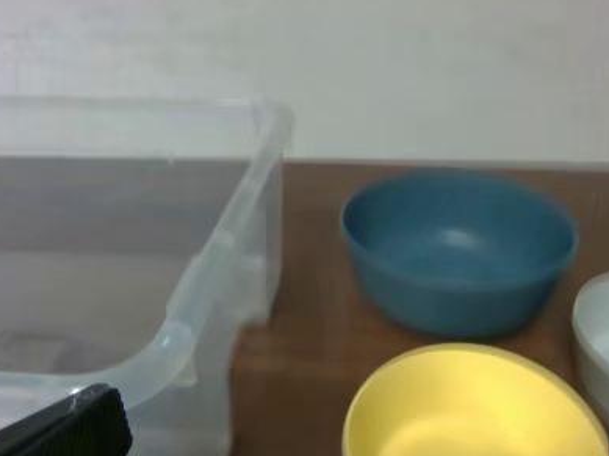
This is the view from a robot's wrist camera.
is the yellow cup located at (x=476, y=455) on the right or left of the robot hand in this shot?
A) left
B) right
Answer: B)
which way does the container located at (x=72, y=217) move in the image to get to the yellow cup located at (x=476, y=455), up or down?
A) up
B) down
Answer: B)
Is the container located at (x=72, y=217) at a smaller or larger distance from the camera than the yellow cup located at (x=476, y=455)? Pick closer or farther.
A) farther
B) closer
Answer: A)
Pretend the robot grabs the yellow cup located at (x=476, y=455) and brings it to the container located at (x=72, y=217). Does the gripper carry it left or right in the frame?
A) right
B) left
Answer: B)
